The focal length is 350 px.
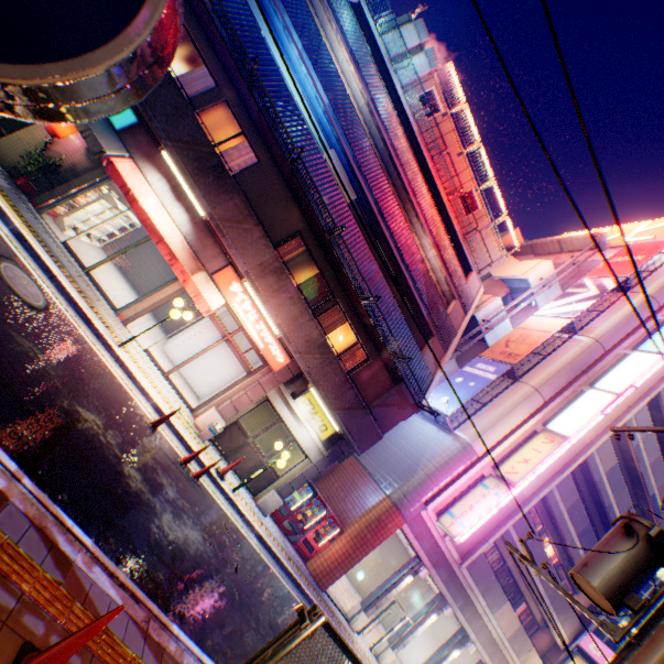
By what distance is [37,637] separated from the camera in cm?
325

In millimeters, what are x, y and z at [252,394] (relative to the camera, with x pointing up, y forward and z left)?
(-2290, 12811, 2892)

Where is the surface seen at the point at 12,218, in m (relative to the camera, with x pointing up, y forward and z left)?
(2.78, 8.73, 7.84)

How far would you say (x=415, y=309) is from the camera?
16785mm

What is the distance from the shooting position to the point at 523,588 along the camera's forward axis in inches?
797

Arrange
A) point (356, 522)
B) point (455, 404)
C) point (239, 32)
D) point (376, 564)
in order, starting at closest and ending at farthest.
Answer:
point (239, 32), point (356, 522), point (455, 404), point (376, 564)

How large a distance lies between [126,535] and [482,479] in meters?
15.2

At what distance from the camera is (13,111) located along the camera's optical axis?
2.17ft

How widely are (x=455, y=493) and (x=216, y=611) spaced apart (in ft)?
41.5

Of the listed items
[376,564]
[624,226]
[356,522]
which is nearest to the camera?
[356,522]

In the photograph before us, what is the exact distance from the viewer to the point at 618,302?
1995 cm

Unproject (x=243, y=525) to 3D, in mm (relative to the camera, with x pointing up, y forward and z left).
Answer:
(-6220, 11210, 2830)

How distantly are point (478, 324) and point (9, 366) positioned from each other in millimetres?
21539

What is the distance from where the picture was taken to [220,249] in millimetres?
12076

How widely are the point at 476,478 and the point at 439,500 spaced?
226 centimetres

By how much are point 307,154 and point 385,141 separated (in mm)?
6259

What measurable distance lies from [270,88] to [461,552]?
68.7 feet

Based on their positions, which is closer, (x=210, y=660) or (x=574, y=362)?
(x=210, y=660)

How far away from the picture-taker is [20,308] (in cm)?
695

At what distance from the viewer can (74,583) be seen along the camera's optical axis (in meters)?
3.96

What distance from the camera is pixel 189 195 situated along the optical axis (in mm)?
11041

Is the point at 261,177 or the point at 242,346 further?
the point at 242,346

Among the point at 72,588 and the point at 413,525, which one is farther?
the point at 413,525
